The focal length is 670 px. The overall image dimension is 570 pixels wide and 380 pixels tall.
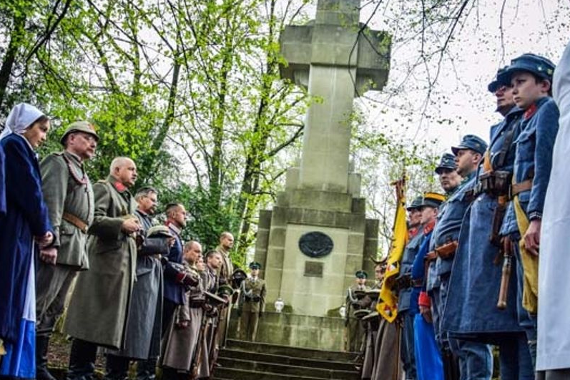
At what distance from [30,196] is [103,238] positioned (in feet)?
5.44

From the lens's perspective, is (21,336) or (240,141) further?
(240,141)

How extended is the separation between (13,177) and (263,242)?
36.6 feet

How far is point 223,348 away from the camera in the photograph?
1248cm

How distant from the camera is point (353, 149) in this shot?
2550cm

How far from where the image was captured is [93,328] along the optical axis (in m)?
6.29

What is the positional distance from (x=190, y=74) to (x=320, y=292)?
23.0ft

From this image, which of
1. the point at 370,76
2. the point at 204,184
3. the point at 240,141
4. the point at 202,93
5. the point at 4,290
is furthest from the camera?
the point at 204,184

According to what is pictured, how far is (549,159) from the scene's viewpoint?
4.21 m

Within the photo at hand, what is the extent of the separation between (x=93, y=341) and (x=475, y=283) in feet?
11.8

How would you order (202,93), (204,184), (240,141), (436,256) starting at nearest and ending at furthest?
(436,256)
(202,93)
(240,141)
(204,184)

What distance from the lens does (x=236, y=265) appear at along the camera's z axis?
2204 centimetres

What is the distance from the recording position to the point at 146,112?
43.7 ft

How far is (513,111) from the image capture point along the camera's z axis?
5.11 m

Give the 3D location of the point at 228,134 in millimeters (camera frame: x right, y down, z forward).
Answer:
(-1412, -1392, 16833)

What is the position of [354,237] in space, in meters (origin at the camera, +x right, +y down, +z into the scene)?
(1.57, 1.07, 15.15)

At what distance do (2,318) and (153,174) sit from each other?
11.3m

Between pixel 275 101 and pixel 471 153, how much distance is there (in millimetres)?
18001

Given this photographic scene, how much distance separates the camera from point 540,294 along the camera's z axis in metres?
3.45

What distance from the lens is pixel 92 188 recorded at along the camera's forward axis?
6737mm

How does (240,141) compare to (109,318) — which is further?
(240,141)

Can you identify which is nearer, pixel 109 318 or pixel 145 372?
pixel 109 318

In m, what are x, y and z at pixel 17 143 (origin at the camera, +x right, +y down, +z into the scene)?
(-2.03, -0.35, 5.12)
